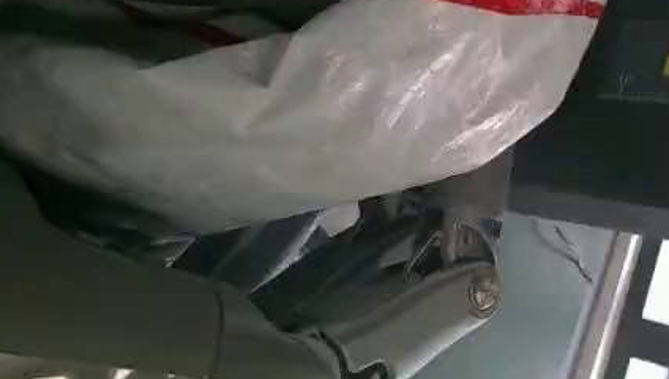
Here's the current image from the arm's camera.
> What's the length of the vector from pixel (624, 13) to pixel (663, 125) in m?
~0.069 m
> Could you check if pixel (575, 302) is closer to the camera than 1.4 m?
Yes
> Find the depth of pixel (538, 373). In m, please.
~0.605 m
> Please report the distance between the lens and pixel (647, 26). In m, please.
~0.299 m
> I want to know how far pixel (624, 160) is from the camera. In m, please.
~0.280 m
